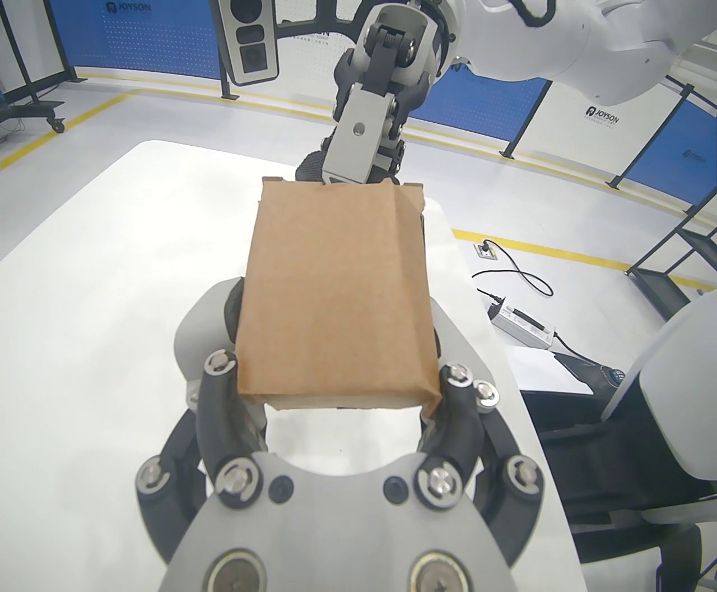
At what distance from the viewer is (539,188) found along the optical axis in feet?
7.680

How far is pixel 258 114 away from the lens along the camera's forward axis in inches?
91.59

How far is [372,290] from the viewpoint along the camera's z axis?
0.326 feet

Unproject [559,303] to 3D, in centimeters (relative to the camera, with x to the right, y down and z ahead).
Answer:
(117.7, 1.4, 141.0)

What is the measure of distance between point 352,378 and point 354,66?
0.156 meters

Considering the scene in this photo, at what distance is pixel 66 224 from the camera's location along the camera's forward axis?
315 mm

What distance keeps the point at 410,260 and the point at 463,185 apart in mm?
2424

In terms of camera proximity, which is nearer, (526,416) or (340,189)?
(340,189)

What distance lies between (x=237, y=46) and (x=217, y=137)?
2218 millimetres

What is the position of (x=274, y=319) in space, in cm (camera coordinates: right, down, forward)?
(-2.5, 0.7, 9.7)

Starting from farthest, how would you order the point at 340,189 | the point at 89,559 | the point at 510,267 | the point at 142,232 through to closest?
the point at 510,267
the point at 142,232
the point at 89,559
the point at 340,189

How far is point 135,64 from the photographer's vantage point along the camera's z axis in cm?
223.9

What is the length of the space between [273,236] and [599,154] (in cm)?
418.4

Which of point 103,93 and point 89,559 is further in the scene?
point 103,93

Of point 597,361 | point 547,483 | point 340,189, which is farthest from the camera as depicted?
point 597,361

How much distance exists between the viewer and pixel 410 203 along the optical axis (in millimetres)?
118

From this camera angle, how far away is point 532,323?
3.858 ft

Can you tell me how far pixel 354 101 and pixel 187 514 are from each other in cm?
17.0

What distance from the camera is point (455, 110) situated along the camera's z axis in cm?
247.5

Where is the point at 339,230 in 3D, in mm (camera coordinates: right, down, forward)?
(-1, -29, 110)

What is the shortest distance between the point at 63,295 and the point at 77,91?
3.348 metres

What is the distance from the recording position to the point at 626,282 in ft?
5.409

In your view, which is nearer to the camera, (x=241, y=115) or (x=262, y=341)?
(x=262, y=341)
